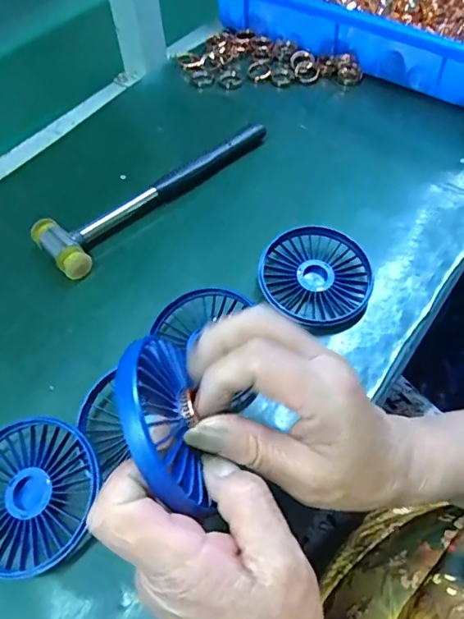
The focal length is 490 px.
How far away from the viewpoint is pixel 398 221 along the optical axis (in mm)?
420

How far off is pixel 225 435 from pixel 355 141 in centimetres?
36.4

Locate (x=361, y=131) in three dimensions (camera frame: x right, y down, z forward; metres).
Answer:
(0.129, -0.177, 0.485)

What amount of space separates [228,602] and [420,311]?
26.6cm

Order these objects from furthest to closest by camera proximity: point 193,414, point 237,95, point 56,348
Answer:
point 237,95 → point 56,348 → point 193,414

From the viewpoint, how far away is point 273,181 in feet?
1.507

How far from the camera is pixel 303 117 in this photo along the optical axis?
498 mm

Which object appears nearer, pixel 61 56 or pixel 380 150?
pixel 380 150

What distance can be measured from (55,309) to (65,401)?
82mm

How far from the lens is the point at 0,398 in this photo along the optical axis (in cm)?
34.3

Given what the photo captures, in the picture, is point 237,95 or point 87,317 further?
point 237,95

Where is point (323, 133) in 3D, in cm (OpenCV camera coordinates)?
(9.1, -17.6, 48.6)

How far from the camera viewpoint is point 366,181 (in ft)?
1.462

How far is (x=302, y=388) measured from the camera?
0.212m

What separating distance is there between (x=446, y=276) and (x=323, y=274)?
10.1 cm

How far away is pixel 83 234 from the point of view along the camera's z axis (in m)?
0.405

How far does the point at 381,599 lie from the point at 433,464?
10.8cm

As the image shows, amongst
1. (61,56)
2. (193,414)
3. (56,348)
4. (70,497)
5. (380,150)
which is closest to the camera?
(193,414)

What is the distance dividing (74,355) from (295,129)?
0.310 metres

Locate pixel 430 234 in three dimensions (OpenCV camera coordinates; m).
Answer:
(0.168, -0.064, 0.412)

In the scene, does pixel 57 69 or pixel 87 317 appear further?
pixel 57 69

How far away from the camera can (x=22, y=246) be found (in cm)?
42.2

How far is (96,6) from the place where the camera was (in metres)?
0.607
